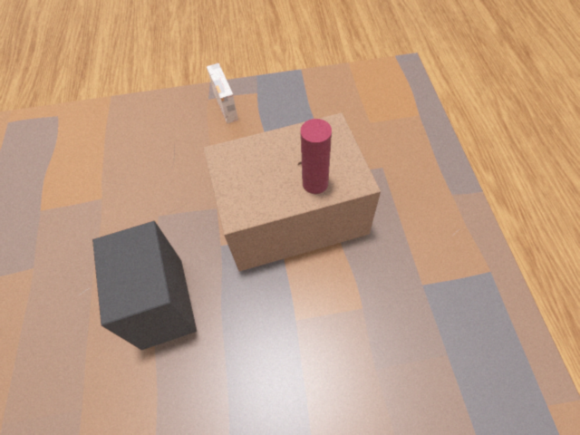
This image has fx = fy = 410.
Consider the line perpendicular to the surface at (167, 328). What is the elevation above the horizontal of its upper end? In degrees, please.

0

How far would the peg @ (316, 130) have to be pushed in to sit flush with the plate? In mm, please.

63

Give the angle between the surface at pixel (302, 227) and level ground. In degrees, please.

90

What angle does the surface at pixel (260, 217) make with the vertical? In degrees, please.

90

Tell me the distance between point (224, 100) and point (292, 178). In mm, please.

156

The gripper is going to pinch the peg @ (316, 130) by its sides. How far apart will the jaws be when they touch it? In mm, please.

21

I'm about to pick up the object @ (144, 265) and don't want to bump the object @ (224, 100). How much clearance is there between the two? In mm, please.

172

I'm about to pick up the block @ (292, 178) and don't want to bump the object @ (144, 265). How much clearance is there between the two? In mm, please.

48

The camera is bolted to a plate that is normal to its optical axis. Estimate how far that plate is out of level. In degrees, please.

30

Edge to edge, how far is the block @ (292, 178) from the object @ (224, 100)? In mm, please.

90

